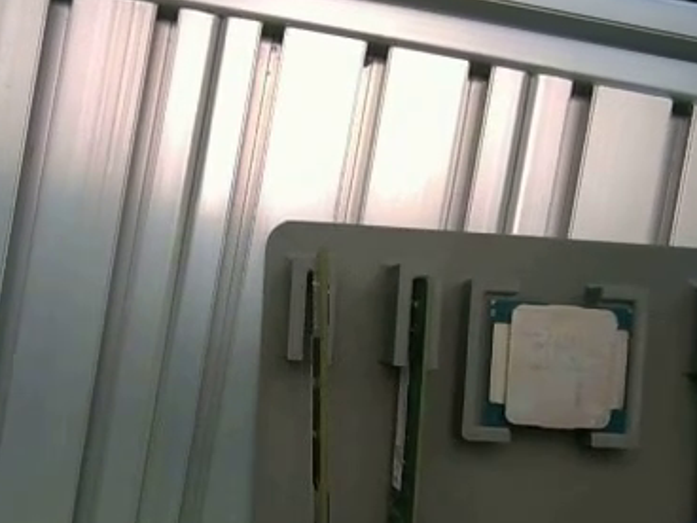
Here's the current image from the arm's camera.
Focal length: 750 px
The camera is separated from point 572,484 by 27.9 cm.
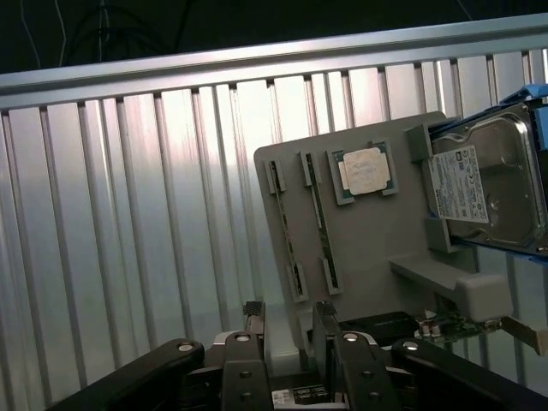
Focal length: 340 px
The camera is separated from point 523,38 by 36.2 cm.
